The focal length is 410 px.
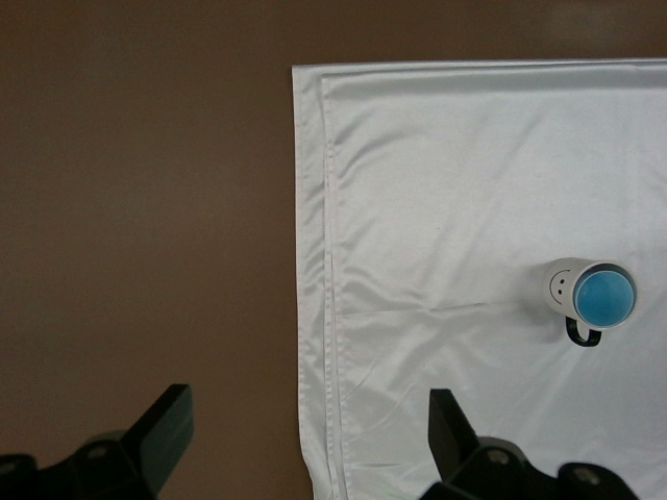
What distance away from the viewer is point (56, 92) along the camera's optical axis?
59.3 centimetres

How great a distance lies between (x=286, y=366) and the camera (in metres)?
0.626

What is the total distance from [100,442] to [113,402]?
2.034ft

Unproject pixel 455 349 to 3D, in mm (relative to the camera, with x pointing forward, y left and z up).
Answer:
(623, -184, -147)

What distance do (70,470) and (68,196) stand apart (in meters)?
0.624

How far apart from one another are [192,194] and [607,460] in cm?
77.0

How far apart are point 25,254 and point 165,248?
0.214 m

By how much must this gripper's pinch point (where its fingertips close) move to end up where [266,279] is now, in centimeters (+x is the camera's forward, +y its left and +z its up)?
(45.2, 9.7, 2.4)

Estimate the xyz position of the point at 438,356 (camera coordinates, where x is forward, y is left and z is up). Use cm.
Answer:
(62.3, -15.7, -15.8)

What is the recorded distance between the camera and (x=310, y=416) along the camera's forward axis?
63.0cm

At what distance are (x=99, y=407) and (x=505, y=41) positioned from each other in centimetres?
83.3

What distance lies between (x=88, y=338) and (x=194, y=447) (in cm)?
23.9

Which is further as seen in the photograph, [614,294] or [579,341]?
[579,341]

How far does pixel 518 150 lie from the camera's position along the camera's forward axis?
598 mm

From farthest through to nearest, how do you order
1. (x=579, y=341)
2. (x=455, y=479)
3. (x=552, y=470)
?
(x=552, y=470) > (x=579, y=341) > (x=455, y=479)

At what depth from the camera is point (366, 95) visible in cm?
59.1

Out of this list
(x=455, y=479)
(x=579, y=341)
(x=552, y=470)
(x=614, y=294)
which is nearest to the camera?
(x=455, y=479)

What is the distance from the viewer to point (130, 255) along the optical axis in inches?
24.13

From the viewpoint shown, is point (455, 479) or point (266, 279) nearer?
point (455, 479)

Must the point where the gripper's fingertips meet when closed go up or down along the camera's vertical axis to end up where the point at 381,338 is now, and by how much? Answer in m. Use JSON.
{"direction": "down", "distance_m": 0.066}

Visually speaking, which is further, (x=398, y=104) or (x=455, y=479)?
(x=398, y=104)

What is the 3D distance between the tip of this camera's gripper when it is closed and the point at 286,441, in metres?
0.529

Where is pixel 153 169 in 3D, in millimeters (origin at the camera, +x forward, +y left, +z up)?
(603, 275, 128)

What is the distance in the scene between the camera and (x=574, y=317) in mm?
542

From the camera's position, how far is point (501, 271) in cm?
61.3

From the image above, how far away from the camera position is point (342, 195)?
604mm

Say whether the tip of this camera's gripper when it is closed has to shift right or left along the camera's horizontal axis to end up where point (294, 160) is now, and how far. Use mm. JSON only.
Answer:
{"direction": "left", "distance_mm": 53}
